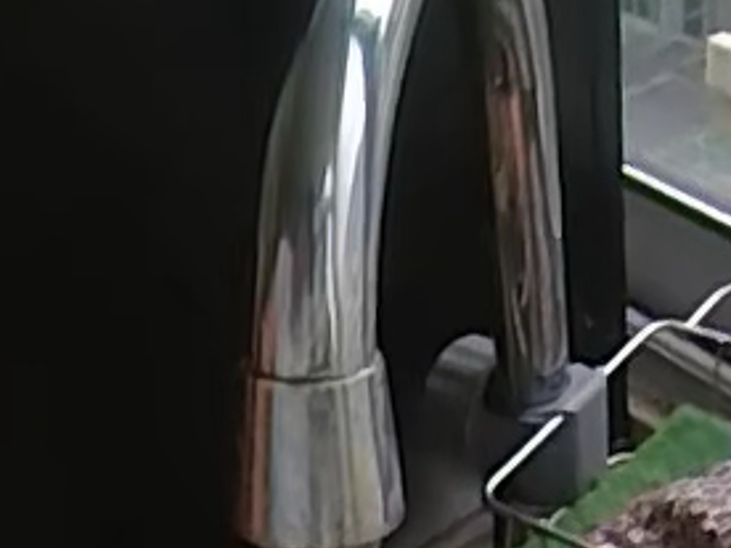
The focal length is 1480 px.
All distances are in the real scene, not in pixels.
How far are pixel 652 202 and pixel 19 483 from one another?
303 mm

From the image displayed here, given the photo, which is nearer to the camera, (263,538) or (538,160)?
(263,538)

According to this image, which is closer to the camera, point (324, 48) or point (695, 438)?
point (324, 48)

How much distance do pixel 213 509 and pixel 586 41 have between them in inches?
10.47

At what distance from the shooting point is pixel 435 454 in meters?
0.630

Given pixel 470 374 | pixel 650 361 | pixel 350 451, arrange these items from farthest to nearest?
pixel 650 361 → pixel 470 374 → pixel 350 451

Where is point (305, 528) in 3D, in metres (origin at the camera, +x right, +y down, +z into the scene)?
(-0.011, 0.046, 0.270)

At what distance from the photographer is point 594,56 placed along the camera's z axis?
54.1 cm

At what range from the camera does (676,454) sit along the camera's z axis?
19.16 inches

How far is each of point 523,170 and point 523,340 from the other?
76mm

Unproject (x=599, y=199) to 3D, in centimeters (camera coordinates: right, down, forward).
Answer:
(9.3, -2.9, 58.2)

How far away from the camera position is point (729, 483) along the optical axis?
0.441 meters

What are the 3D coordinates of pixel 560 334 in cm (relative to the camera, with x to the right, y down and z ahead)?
(6.2, 1.9, 46.9)

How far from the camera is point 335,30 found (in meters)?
0.280

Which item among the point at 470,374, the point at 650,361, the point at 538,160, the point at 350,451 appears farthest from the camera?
the point at 650,361

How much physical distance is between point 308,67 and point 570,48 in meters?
0.271

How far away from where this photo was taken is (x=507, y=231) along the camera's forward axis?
1.425ft

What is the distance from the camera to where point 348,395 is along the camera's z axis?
26.8 centimetres

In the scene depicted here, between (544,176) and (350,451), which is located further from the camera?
(544,176)

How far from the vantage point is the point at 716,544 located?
0.427 metres

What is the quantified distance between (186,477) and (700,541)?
28.5cm

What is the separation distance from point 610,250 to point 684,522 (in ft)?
0.600

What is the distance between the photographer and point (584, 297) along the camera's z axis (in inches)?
22.75
